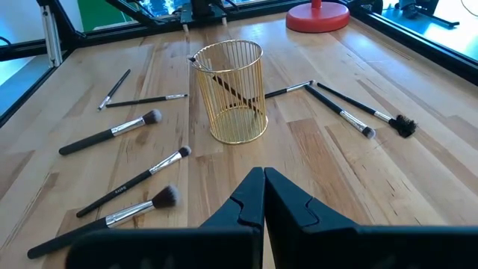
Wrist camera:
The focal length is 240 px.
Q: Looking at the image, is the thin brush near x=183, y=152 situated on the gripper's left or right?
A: left
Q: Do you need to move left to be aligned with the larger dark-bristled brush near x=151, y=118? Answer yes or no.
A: yes
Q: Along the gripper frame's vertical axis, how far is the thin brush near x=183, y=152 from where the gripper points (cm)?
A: down by 7.1 cm
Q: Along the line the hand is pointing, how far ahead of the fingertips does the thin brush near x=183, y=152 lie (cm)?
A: around 18.0 cm
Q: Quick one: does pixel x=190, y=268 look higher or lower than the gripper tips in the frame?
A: lower
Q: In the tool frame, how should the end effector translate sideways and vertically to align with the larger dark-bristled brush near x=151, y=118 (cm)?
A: left by 14.6 cm, down by 4.7 cm
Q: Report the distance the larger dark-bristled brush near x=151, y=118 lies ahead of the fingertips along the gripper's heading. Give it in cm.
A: around 25.0 cm
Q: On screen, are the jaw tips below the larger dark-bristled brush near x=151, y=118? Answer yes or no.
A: yes
